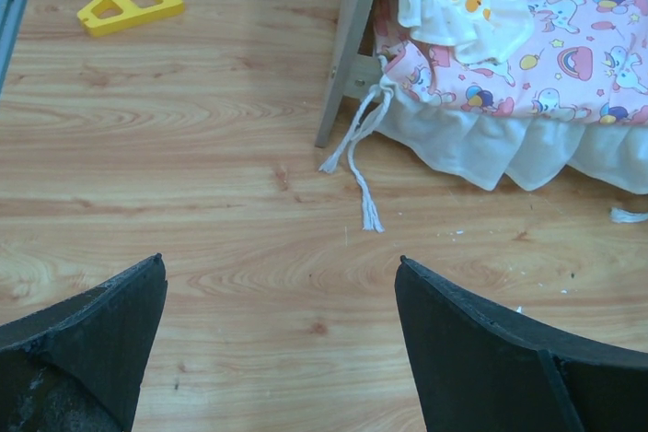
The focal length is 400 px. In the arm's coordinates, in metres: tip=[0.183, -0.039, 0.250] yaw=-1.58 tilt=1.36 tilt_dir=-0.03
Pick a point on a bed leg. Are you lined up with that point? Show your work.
Bed leg: pixel (353, 35)
Spot straight below the gripper: (257, 358)
Error right in the picture ≈ 0.067 m
Error up in the picture ≈ 0.239 m
Picture right, in the arm's axes = (cos(yaw), sin(yaw)) = (cos(-1.58), sin(-1.58)) = (-0.009, -1.000)
Picture up, in the arm's axes = (-sin(yaw), cos(yaw)) = (1.000, -0.009)
Move = error right * picture right + error up * picture up = 0.067 * (-0.009, -1.000) + 0.239 * (1.000, -0.009) = (0.238, -0.069) m
Goal = tip + move = (0.183, -0.039) + (0.238, -0.069) = (0.421, -0.108) m
Length of the move = sqrt(0.238^2 + (-0.069)^2) = 0.248 m
Lined up (within 0.02 m)? 0.248 >= 0.02, so no
